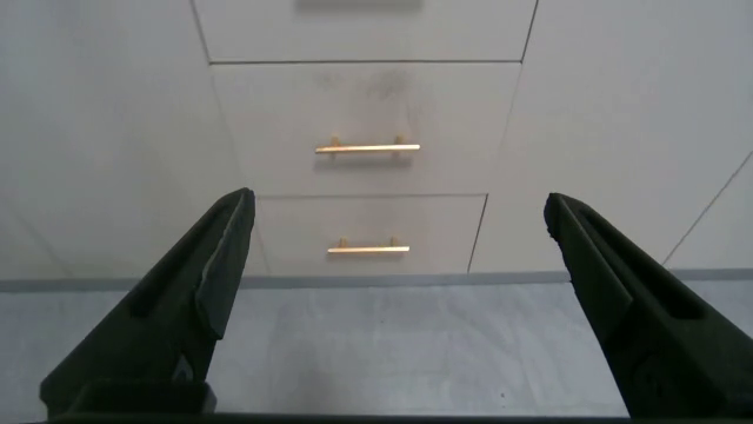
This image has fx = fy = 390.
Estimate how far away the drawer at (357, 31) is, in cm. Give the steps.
Real span ≈ 38.6 cm
Endpoints: (202, 31), (527, 31)
Span in the image = 527 − 202 = 325 px
Distance = focal length × real span / span in the image = 390 × 38.6 / 325 = 46.3 cm
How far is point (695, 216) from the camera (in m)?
0.693
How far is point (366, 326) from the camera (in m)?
0.790
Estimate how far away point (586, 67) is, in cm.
48.8
